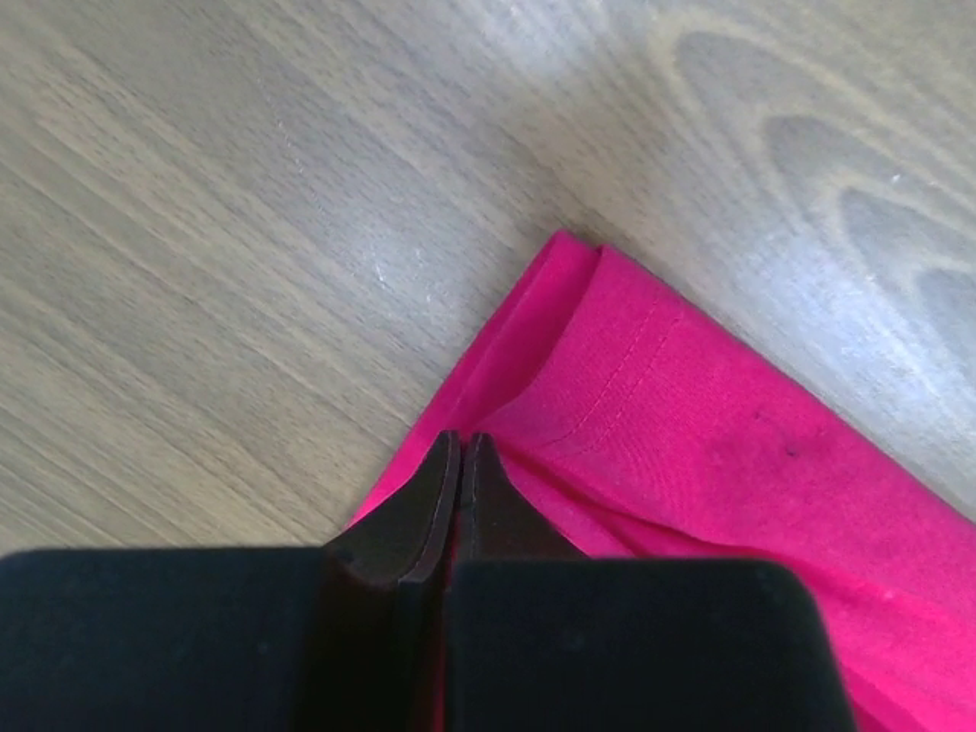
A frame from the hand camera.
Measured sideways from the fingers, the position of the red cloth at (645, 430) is 46 mm to the right.
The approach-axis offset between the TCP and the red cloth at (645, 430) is 6 mm.
